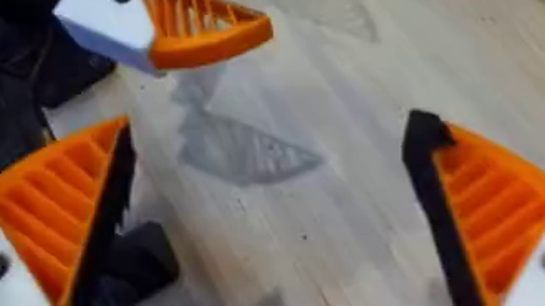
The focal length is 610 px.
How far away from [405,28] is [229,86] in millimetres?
138

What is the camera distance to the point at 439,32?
440 mm

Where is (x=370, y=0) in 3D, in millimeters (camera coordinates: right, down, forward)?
(75, -117, 459)

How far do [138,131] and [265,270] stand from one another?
145 mm

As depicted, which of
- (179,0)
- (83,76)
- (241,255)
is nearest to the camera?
(179,0)

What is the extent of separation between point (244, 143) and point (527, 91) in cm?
19.9

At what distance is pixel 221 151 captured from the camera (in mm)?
442

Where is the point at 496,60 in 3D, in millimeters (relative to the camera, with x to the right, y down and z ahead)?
(157, -66, 426)

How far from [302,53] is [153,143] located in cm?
13.1

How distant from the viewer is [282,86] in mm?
450

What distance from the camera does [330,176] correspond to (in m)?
0.422

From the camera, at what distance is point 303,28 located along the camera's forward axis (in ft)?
1.514

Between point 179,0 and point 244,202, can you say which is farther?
point 244,202

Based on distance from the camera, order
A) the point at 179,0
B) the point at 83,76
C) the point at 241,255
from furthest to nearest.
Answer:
1. the point at 83,76
2. the point at 241,255
3. the point at 179,0

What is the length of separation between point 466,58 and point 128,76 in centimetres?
25.7

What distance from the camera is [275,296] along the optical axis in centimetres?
40.3

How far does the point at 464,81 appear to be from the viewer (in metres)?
0.426

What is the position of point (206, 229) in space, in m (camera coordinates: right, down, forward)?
(-0.046, 0.053, 0.426)

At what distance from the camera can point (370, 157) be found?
421mm

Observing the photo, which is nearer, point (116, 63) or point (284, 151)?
point (284, 151)

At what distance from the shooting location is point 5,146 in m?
1.484

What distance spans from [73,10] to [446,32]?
276mm

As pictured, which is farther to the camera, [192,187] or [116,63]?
[116,63]
